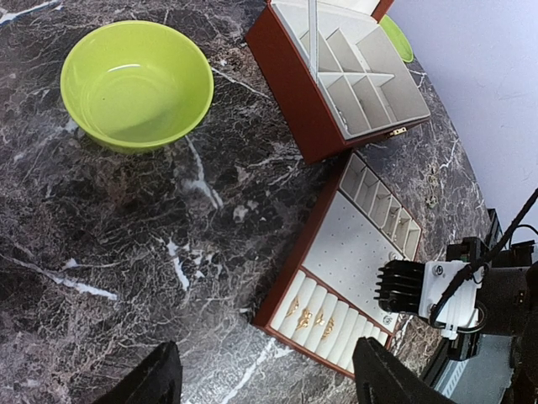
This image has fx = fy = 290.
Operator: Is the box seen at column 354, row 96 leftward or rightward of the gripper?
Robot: Right.
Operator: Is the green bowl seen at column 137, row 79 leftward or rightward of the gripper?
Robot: Left.
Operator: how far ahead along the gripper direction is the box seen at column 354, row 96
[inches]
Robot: 10.8 inches.
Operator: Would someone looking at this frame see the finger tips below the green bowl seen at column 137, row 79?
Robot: Yes.
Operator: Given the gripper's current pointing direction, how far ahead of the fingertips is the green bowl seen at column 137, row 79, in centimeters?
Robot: 17.5 centimeters.
